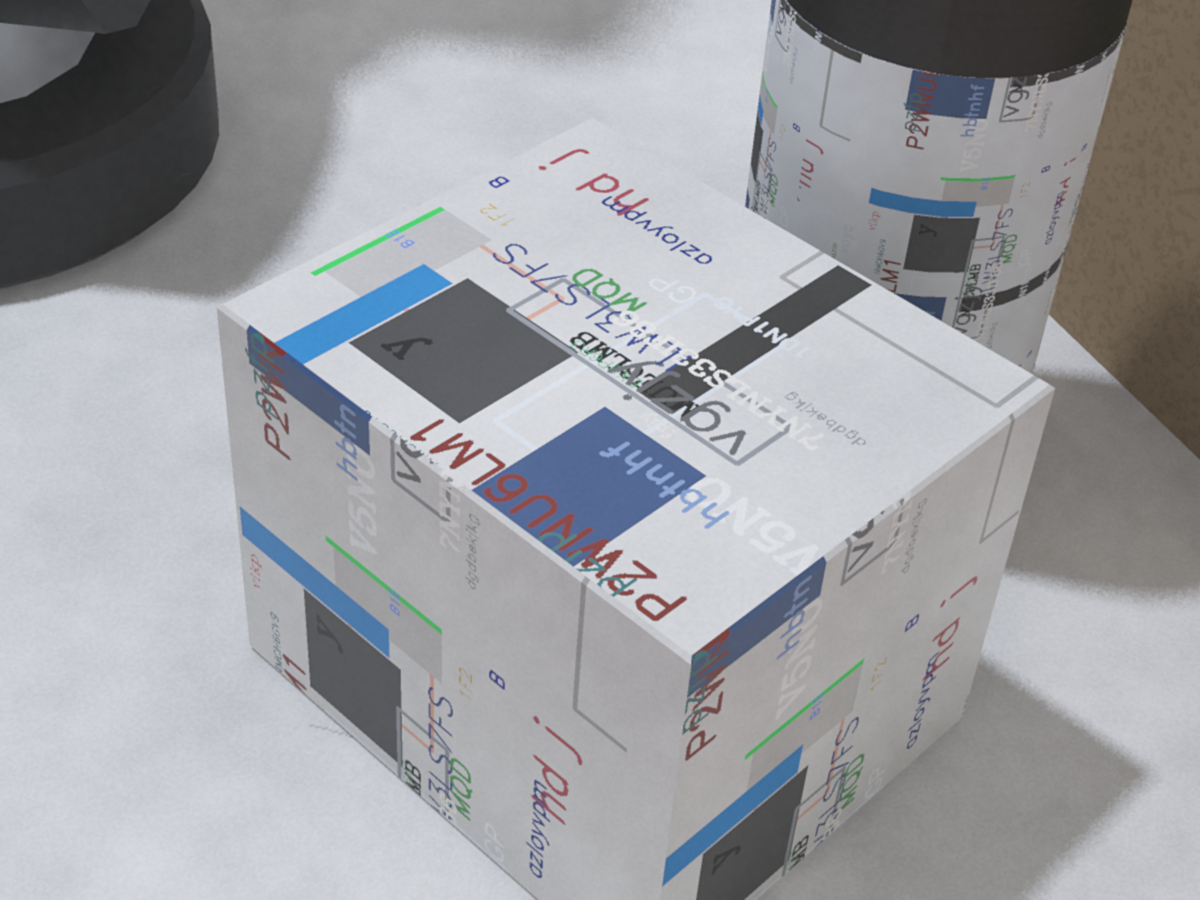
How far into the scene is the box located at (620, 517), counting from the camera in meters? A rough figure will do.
0.30 metres.

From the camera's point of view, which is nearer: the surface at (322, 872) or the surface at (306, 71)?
The surface at (322, 872).

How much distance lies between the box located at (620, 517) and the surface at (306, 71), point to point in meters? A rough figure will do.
0.30 metres.

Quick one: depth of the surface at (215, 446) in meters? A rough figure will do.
0.44 metres.

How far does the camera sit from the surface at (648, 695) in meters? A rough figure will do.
0.29 metres.

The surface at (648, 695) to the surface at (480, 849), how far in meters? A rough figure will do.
0.08 metres.

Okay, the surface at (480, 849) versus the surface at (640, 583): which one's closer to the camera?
The surface at (640, 583).

